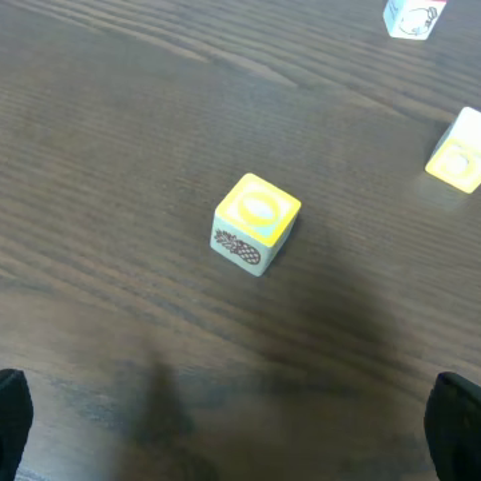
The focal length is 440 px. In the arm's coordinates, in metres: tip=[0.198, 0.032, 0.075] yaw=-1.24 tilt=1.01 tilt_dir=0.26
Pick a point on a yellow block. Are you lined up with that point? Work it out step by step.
Yellow block: pixel (258, 207)
Spot straight below the gripper: (197, 444)
Gap right in the image ~ 0.021 m
Gap up in the image ~ 0.093 m
Image right, in the arm's axes = (cos(yaw), sin(yaw)) = (cos(-1.24), sin(-1.24)) = (0.325, -0.946)
Image up, in the arm's axes = (-sin(yaw), cos(yaw)) = (0.946, 0.325)
Move = gap right * image right + gap up * image up = 0.021 * (0.325, -0.946) + 0.093 * (0.946, 0.325) = (0.095, 0.010) m
Goal = tip + move = (0.198, 0.032) + (0.095, 0.010) = (0.293, 0.042) m
Length of the move = sqrt(0.095**2 + 0.010**2) = 0.096 m
Lined up (within 0.02 m)? 0.096 >= 0.02, so no
